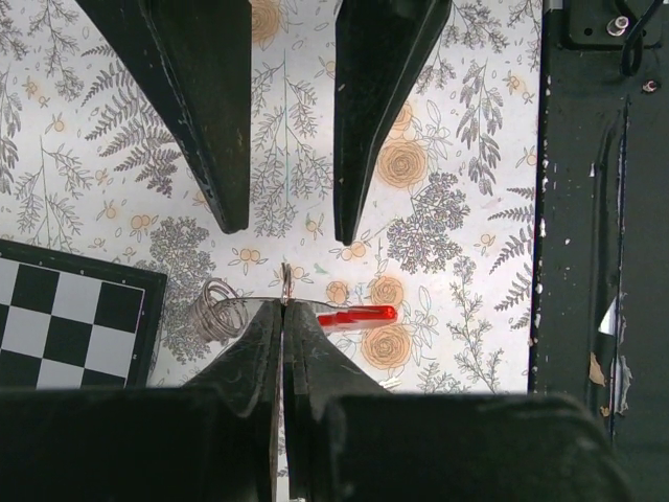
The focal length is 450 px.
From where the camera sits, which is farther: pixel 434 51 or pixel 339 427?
pixel 434 51

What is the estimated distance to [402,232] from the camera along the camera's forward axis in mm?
369

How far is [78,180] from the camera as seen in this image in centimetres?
36.2

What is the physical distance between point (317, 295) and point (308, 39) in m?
0.211

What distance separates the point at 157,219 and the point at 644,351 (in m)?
0.402

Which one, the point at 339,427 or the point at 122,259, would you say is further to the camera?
the point at 122,259

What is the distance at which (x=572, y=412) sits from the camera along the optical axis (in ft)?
0.112

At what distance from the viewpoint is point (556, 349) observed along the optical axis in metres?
0.368

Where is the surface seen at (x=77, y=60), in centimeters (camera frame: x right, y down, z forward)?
(-21.9, -16.3, 36.5)

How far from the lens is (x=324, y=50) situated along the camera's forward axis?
1.217 feet

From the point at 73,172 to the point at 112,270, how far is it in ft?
0.316

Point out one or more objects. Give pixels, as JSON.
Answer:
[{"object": "keyring", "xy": [358, 315]}, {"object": "wire coil", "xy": [217, 307]}]

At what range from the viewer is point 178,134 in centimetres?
11.3

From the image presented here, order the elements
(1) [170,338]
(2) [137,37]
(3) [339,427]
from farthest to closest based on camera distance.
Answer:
1. (1) [170,338]
2. (2) [137,37]
3. (3) [339,427]

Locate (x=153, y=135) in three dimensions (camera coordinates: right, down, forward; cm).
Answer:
(-15.2, -9.7, 36.5)

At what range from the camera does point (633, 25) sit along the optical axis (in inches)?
14.54

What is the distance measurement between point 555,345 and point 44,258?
413mm

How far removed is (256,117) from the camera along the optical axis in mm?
368
